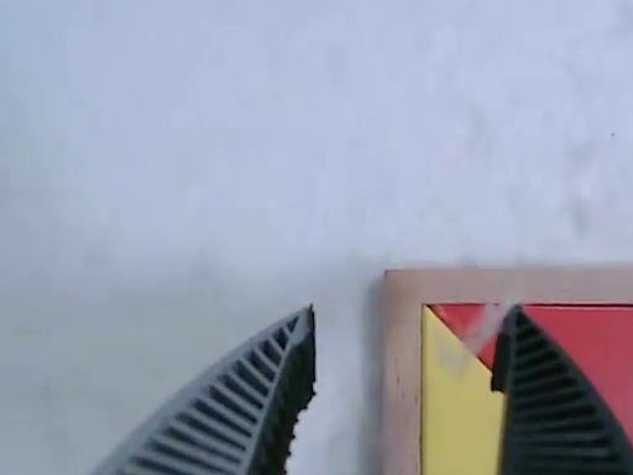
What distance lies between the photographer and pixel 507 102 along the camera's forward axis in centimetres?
16.5

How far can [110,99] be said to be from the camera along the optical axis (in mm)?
172

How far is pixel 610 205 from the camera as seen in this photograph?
0.524 feet

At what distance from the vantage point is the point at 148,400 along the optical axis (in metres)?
0.161

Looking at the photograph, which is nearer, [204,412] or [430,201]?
[204,412]

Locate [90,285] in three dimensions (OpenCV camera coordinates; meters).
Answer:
(-0.065, 0.014, 0.166)

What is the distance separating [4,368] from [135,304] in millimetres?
40

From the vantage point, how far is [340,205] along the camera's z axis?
164 millimetres

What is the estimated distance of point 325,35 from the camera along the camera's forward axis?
171 millimetres

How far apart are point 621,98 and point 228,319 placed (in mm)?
134

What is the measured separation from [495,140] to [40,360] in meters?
0.146

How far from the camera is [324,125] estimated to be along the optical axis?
0.550ft

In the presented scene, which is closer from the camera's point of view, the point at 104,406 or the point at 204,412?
the point at 204,412

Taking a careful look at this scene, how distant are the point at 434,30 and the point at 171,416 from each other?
134 mm

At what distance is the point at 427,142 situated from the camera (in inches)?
6.50

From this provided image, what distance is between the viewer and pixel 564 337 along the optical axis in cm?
14.8

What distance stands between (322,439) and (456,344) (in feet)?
0.151

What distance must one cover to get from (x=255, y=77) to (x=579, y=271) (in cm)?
10.9

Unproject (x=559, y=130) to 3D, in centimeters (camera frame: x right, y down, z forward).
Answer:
(7.3, -3.2, 16.3)

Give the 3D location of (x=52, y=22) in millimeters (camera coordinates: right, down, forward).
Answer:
(-81, -66, 176)
